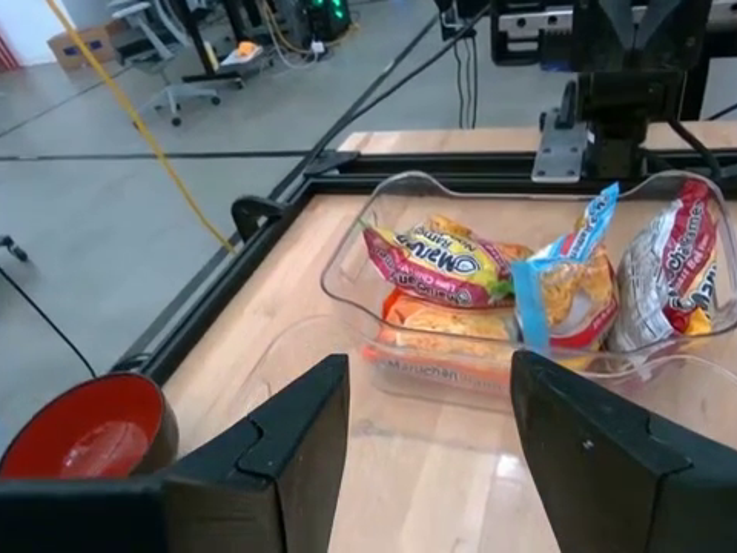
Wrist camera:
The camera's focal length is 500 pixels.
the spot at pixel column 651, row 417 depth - 71 mm
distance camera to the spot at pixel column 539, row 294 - 309 mm
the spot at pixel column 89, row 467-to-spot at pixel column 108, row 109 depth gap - 4163 mm
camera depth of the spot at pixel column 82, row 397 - 374 mm
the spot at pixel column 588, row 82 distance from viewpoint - 468 mm
